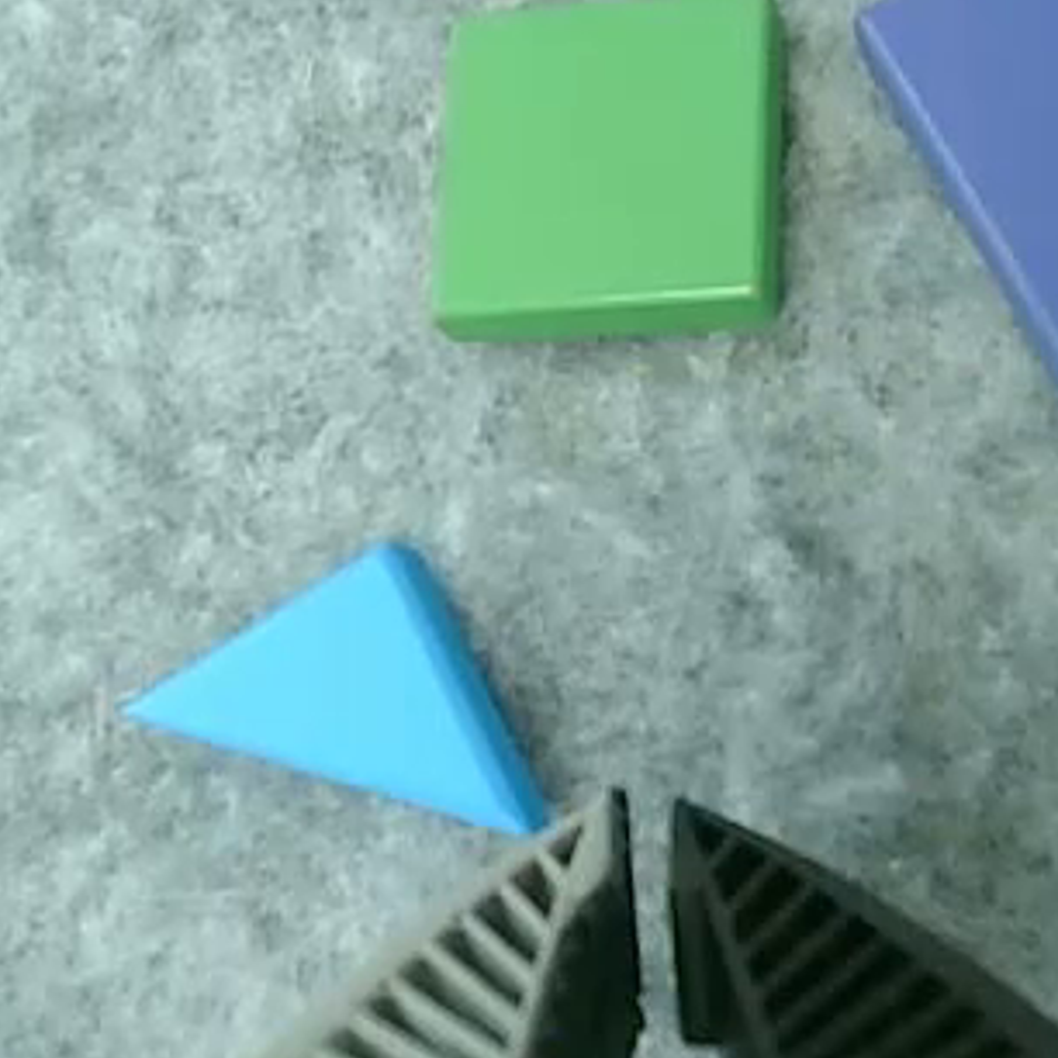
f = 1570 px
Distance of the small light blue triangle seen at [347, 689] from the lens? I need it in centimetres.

16.2cm

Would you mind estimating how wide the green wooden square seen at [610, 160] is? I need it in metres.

0.037m

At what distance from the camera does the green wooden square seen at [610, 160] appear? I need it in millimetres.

163mm

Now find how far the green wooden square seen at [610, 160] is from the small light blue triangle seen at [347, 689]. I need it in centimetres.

6.1cm

